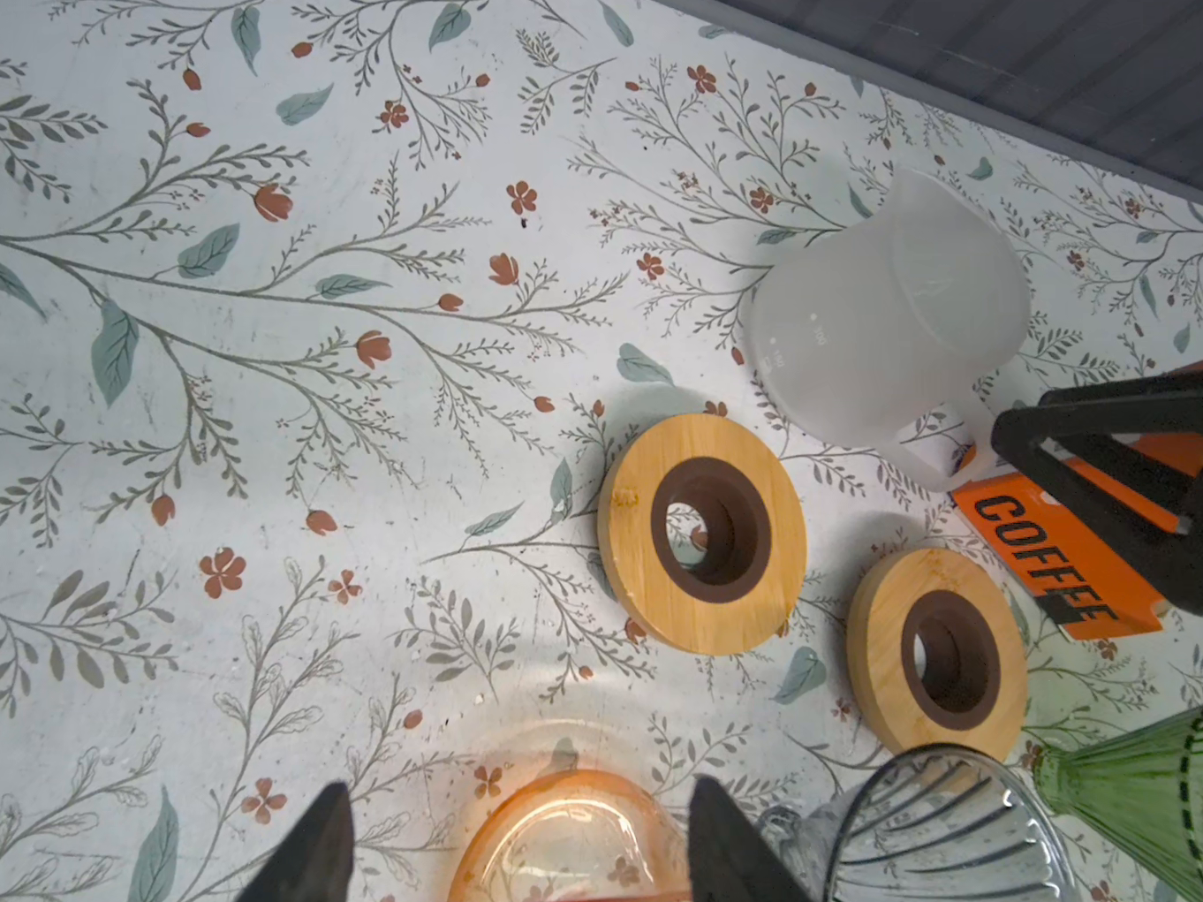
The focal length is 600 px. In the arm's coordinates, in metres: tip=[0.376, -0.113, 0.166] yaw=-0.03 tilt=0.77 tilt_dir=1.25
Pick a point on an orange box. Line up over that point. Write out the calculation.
Orange box: pixel (1079, 579)
Going straight down, the gripper lands at: (406, 718)
Gap right in the image ≈ 0.347 m
Gap up in the image ≈ 0.056 m
Image right, in the arm's axes = (cos(yaw), sin(yaw)) = (cos(-0.03), sin(-0.03)) = (1.000, -0.030)
Image up, in the arm's axes = (-sin(yaw), cos(yaw)) = (0.030, 1.000)
Move = gap right × image right + gap up × image up = 0.347 × (1.000, -0.030) + 0.056 × (0.030, 1.000) = (0.349, 0.046) m
Goal = tip + move = (0.376, -0.113) + (0.349, 0.046) = (0.725, -0.067) m
Distance to move = √(0.349² + 0.046²) = 0.352 m
Lined up before moving (within 0.02 m)? 0.352 ≥ 0.02, so no
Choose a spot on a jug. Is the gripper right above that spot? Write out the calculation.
Jug: pixel (891, 314)
Going straight down, the gripper lands at: (406, 718)
Gap right in the image ≈ 0.185 m
Gap up in the image ≈ 0.150 m
Image right, in the arm's axes = (cos(yaw), sin(yaw)) = (cos(-0.03), sin(-0.03)) = (1.000, -0.030)
Image up, in the arm's axes = (-sin(yaw), cos(yaw)) = (0.030, 1.000)
Move = gap right × image right + gap up × image up = 0.185 × (1.000, -0.030) + 0.150 × (0.030, 1.000) = (0.190, 0.144) m
Goal = tip + move = (0.376, -0.113) + (0.190, 0.144) = (0.566, 0.031) m
Distance to move = √(0.190² + 0.144²) = 0.238 m
Lined up (within 0.02 m)? 0.238 ≥ 0.02, so no
